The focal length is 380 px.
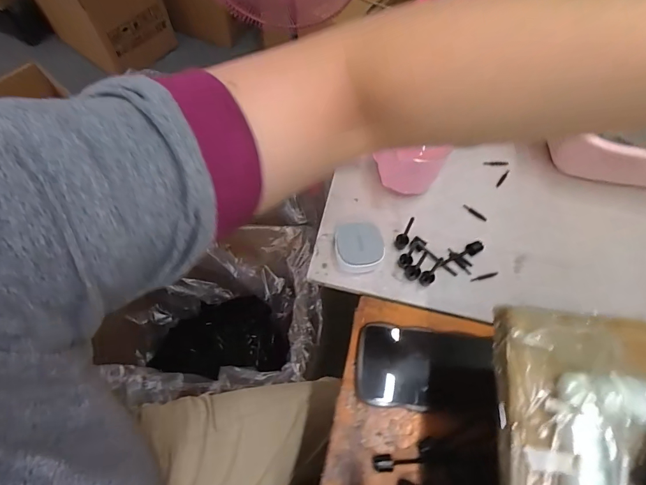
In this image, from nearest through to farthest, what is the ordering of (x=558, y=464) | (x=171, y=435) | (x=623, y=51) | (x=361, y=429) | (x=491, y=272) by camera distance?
(x=623, y=51) < (x=558, y=464) < (x=361, y=429) < (x=491, y=272) < (x=171, y=435)

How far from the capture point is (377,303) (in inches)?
16.68

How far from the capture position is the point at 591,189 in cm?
49.8

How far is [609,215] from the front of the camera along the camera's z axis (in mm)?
482

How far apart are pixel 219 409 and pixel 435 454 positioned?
298 millimetres

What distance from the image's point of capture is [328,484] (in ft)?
1.13

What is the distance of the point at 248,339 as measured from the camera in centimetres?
95.3

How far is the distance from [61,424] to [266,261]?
629 millimetres

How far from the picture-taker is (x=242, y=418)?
513 mm

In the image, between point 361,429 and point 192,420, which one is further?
point 192,420

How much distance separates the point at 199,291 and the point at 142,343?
8.62 inches

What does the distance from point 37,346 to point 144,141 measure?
0.09m

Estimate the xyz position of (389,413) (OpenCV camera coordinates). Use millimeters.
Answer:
(65, 166, 372)

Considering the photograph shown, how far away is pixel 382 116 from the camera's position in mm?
181

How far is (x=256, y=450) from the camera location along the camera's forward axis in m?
0.49

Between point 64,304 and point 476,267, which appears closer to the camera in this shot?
point 64,304

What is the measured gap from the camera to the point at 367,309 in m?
0.42

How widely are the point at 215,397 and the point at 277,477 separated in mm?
133

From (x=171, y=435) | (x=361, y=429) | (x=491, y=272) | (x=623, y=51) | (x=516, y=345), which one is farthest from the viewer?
(x=171, y=435)

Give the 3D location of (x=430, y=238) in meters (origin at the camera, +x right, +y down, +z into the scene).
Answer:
(0.130, -0.005, 0.462)

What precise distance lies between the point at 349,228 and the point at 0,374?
0.34m

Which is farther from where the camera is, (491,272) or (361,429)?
(491,272)

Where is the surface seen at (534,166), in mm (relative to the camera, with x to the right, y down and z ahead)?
(278, -99, 502)
